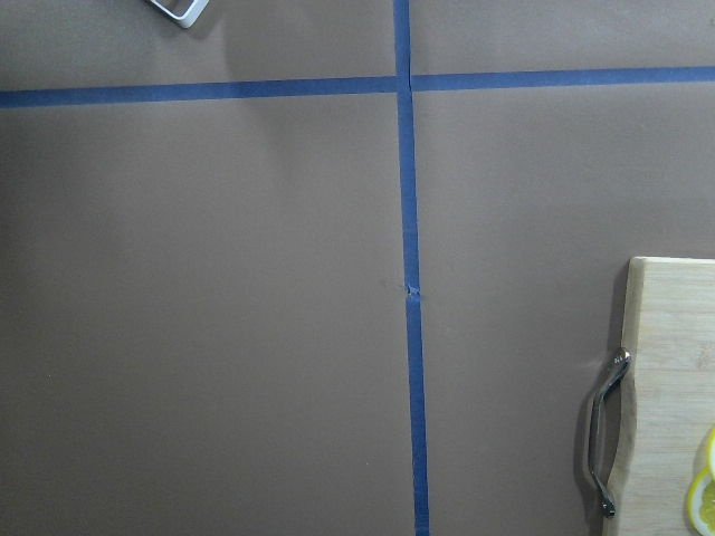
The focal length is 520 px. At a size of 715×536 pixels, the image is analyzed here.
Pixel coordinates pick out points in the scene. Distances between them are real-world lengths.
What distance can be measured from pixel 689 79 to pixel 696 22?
0.037 metres

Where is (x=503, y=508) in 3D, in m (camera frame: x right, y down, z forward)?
(0.103, 0.168, 0.367)

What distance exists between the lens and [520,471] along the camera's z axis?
365 mm

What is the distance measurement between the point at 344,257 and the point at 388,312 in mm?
47

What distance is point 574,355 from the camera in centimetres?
36.0

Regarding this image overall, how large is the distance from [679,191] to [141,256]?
1.189ft

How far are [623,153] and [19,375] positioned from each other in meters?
0.427

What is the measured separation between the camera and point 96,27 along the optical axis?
32.2cm

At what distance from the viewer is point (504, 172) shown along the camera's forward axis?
345 mm

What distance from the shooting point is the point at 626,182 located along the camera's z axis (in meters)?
0.350

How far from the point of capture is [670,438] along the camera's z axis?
13.88 inches

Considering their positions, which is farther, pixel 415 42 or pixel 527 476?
pixel 527 476

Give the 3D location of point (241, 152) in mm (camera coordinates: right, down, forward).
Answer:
(-75, -76, 334)

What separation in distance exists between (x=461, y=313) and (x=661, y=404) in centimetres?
14.9

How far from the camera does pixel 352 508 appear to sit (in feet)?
1.186

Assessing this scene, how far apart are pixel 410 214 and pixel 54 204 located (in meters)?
0.229

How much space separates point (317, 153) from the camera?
0.337m

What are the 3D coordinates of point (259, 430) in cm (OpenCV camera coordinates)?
(-6.7, 10.8, 35.2)

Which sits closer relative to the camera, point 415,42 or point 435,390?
point 415,42

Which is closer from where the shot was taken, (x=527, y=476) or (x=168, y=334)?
(x=168, y=334)

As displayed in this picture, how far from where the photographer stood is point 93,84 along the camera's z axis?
32.5 cm
